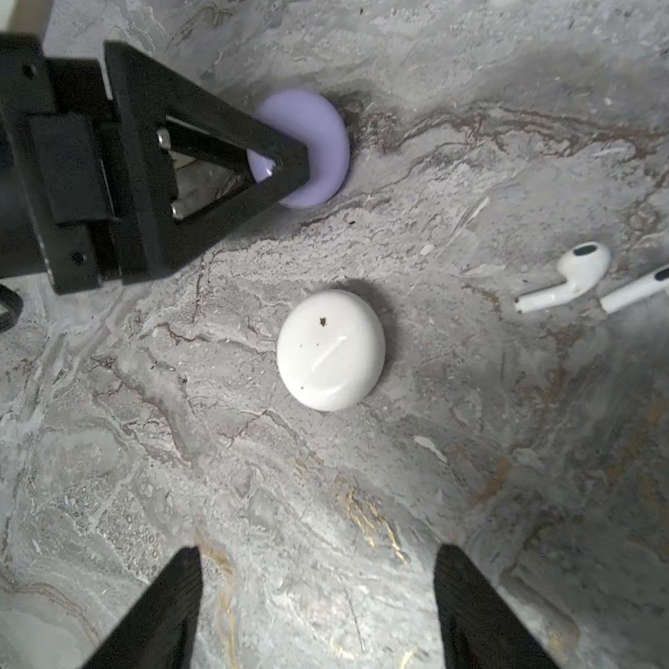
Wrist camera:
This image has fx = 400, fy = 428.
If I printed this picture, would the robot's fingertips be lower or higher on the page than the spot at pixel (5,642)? Higher.
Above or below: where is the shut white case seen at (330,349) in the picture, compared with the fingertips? Above.
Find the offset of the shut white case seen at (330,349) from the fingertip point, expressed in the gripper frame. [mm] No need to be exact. Right 7 millimetres, up 12 millimetres, forward 83 millimetres.
